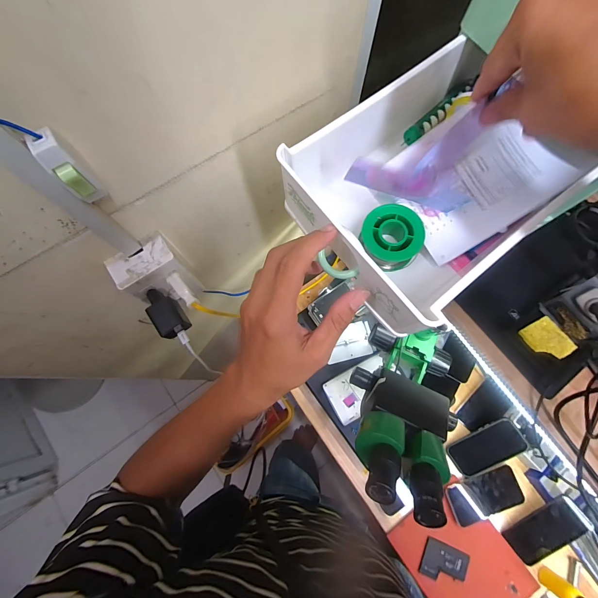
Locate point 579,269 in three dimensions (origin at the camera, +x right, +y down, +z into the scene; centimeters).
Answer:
(41.9, -4.5, 44.9)

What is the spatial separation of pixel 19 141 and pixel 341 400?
63.7cm

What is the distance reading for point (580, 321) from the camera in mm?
400

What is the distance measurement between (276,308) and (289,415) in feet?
3.295

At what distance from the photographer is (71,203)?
253mm

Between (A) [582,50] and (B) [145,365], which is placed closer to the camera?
(A) [582,50]

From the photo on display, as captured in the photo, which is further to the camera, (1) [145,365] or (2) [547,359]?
(1) [145,365]

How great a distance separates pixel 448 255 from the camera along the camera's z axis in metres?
0.272

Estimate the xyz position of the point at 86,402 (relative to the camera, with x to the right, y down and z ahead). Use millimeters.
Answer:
(-886, 433, 1254)

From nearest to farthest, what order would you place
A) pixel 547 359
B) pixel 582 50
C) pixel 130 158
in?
pixel 582 50 → pixel 130 158 → pixel 547 359

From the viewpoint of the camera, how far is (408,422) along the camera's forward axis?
1.390ft

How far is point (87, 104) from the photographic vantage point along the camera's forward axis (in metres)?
0.204

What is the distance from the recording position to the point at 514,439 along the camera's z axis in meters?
0.618

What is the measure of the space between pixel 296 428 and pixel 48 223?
3.998ft

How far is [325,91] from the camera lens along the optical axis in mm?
332

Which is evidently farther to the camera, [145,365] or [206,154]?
[145,365]

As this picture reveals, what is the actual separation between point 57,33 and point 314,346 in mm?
249

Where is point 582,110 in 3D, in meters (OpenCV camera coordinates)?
(0.134, -0.089, 0.142)

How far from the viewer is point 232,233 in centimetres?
45.6

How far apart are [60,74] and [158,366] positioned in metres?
0.653

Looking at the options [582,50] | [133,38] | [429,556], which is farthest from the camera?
[429,556]

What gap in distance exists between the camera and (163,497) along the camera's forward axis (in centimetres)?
30.7

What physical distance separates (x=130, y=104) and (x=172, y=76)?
36 millimetres
